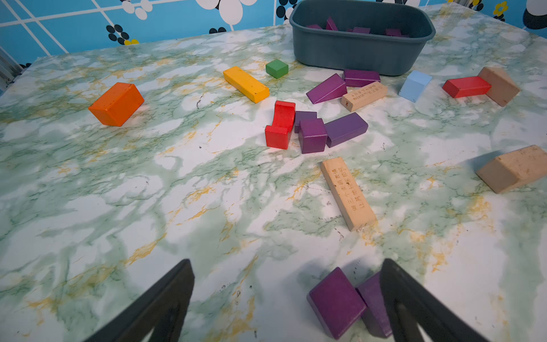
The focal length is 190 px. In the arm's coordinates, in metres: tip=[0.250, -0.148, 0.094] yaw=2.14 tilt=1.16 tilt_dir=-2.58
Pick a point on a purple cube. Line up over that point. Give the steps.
Purple cube: pixel (375, 316)
Going straight down, the gripper lands at: (282, 294)
Error right in the image ≈ 0.064 m
Error up in the image ≈ -0.016 m
Image right, in the arm's axes = (cos(yaw), sin(yaw)) = (cos(2.14), sin(2.14)) = (-0.539, 0.842)
Image up, in the arm's axes = (-sin(yaw), cos(yaw)) = (-0.842, -0.539)
Move = error right × image right + error up × image up = 0.064 × (-0.539, 0.842) + (-0.016) × (-0.842, -0.539) = (-0.021, 0.063) m
Goal = tip + move = (0.250, -0.148) + (-0.021, 0.063) = (0.229, -0.085) m
Distance to move = √((-0.021)² + 0.063²) = 0.066 m
Lined up already (within 0.02 m)? 0.066 ≥ 0.02, so no
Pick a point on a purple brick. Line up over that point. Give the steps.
Purple brick: pixel (335, 301)
Going straight down, the gripper lands at: (282, 294)
Error right in the image ≈ 0.037 m
Error up in the image ≈ -0.007 m
Image right, in the arm's axes = (cos(yaw), sin(yaw)) = (cos(2.14), sin(2.14)) = (-0.539, 0.842)
Image up, in the arm's axes = (-sin(yaw), cos(yaw)) = (-0.842, -0.539)
Move = error right × image right + error up × image up = 0.037 × (-0.539, 0.842) + (-0.007) × (-0.842, -0.539) = (-0.014, 0.035) m
Goal = tip + move = (0.250, -0.148) + (-0.014, 0.035) = (0.236, -0.113) m
Distance to move = √((-0.014)² + 0.035²) = 0.038 m
Lined up already (within 0.02 m)? 0.038 ≥ 0.02, so no
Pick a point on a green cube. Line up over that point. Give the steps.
Green cube: pixel (276, 68)
Going straight down, the gripper lands at: (282, 294)
Error right in the image ≈ -0.010 m
Error up in the image ≈ 0.317 m
Image right, in the arm's axes = (cos(yaw), sin(yaw)) = (cos(2.14), sin(2.14)) = (-0.539, 0.842)
Image up, in the arm's axes = (-sin(yaw), cos(yaw)) = (-0.842, -0.539)
Move = error right × image right + error up × image up = -0.010 × (-0.539, 0.842) + 0.317 × (-0.842, -0.539) = (-0.262, -0.179) m
Goal = tip + move = (0.250, -0.148) + (-0.262, -0.179) = (-0.012, -0.327) m
Distance to move = √((-0.262)² + (-0.179)²) = 0.317 m
Lined up already (within 0.02 m)? 0.317 ≥ 0.02, so no
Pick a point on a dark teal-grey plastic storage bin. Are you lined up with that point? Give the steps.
Dark teal-grey plastic storage bin: pixel (340, 49)
Going straight down, the gripper lands at: (282, 294)
Error right in the image ≈ 0.101 m
Error up in the image ≈ 0.325 m
Image right, in the arm's axes = (cos(yaw), sin(yaw)) = (cos(2.14), sin(2.14)) = (-0.539, 0.842)
Image up, in the arm's axes = (-sin(yaw), cos(yaw)) = (-0.842, -0.539)
Move = error right × image right + error up × image up = 0.101 × (-0.539, 0.842) + 0.325 × (-0.842, -0.539) = (-0.328, -0.090) m
Goal = tip + move = (0.250, -0.148) + (-0.328, -0.090) = (-0.078, -0.238) m
Distance to move = √((-0.328)² + (-0.090)²) = 0.340 m
Lined up (within 0.02 m)? 0.340 ≥ 0.02, so no
